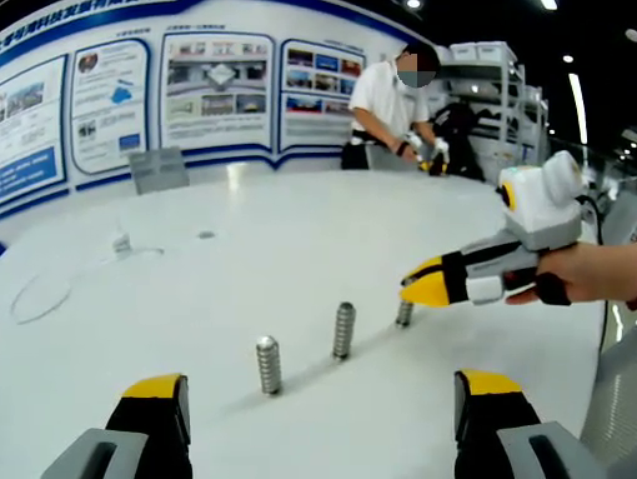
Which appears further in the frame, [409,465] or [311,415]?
[311,415]

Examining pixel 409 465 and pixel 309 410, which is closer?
pixel 409 465

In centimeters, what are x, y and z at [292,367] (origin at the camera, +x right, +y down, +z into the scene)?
(-2.2, 11.0, 21.0)

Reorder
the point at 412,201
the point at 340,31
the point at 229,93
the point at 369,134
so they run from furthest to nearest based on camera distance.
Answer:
the point at 340,31
the point at 229,93
the point at 369,134
the point at 412,201

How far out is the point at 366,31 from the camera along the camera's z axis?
2.199 meters

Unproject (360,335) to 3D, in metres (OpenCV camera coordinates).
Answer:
(0.042, 0.096, 0.249)

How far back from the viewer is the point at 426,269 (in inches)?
9.84

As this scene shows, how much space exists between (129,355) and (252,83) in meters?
2.264

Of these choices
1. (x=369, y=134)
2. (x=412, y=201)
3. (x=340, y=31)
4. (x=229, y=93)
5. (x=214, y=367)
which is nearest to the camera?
(x=214, y=367)

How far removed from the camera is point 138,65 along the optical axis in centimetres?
133.3

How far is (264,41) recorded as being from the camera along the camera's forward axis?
1.783 metres

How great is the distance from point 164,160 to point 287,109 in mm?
1166

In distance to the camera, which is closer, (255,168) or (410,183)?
(410,183)

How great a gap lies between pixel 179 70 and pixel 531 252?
7.500 ft

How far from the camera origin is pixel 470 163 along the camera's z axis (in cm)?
204.1

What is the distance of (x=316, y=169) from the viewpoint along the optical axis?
8.482 feet

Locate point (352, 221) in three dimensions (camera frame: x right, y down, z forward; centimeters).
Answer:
(7.5, -3.8, 57.6)

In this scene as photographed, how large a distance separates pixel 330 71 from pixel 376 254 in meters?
2.434

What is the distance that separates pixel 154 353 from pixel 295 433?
156 millimetres

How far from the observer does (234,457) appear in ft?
0.412

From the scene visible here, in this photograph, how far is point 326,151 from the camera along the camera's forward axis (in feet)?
8.400

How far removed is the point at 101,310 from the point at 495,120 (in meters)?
2.495

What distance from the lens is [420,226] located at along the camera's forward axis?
563mm
